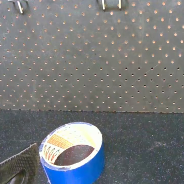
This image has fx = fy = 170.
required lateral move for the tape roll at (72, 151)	Left.
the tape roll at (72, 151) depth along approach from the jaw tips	135 mm.
